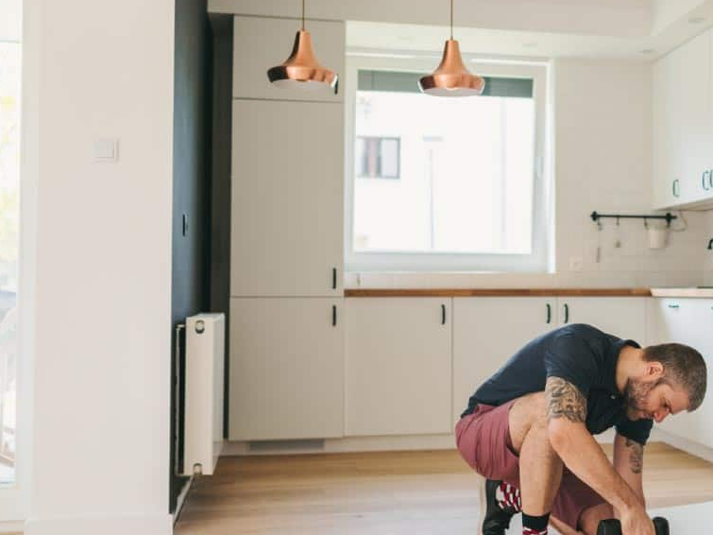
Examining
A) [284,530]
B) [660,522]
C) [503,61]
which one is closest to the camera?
[660,522]

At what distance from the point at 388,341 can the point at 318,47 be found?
5.41ft

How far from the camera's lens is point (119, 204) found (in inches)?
125

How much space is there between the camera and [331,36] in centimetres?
483

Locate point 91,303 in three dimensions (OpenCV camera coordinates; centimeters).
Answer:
(-91, 13, 316)

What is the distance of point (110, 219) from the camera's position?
3.18 m

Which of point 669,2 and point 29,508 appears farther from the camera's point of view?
point 669,2

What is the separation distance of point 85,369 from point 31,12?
129 cm

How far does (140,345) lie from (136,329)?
0.06 meters

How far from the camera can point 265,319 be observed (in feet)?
15.5

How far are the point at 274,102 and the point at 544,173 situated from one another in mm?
1791

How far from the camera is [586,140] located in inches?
211

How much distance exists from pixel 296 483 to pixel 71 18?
213 cm

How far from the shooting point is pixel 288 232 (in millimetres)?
4752

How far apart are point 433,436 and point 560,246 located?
4.78 ft

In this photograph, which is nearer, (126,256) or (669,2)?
(126,256)

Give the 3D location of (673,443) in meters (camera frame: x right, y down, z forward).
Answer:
(1.79, 1.00, 4.73)

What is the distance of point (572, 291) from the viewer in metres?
4.88

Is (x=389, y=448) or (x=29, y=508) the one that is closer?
(x=29, y=508)

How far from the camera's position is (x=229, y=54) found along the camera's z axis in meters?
5.06

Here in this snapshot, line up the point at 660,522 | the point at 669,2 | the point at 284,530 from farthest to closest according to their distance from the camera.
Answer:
the point at 669,2 > the point at 284,530 > the point at 660,522

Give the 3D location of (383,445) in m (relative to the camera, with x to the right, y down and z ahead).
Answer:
(0.16, 0.99, 4.82)

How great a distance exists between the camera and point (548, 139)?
214 inches
